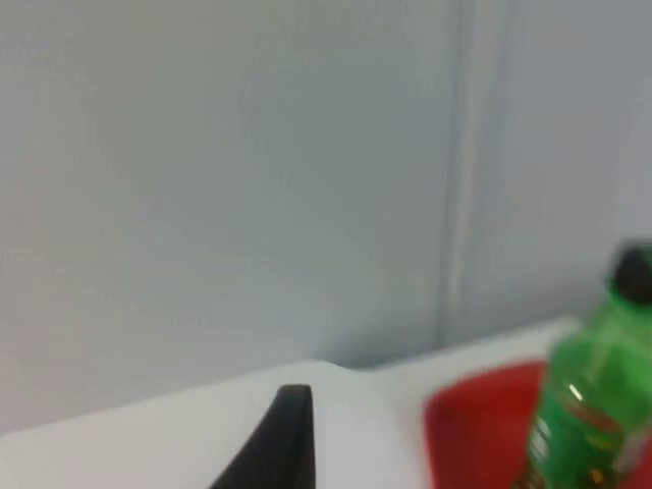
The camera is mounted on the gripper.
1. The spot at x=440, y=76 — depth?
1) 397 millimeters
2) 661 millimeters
1
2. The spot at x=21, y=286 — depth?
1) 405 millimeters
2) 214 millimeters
1
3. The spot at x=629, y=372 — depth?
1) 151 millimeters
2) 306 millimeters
2
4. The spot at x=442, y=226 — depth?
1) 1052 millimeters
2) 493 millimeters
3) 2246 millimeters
2
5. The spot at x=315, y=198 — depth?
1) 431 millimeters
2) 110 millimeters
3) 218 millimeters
1
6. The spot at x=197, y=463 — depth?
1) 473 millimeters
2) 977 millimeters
1
